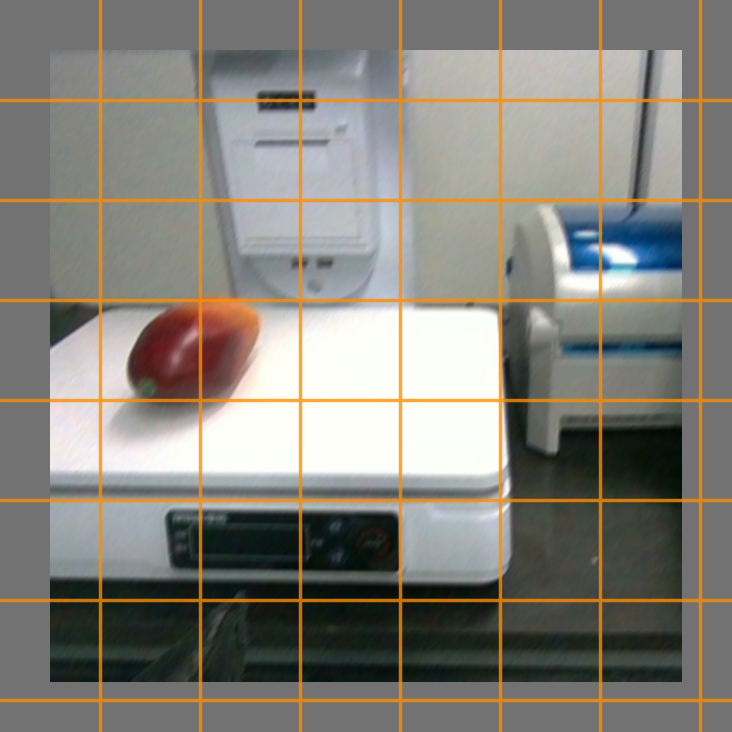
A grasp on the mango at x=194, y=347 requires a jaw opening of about 7 cm.
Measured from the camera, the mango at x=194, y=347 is 42 cm away.
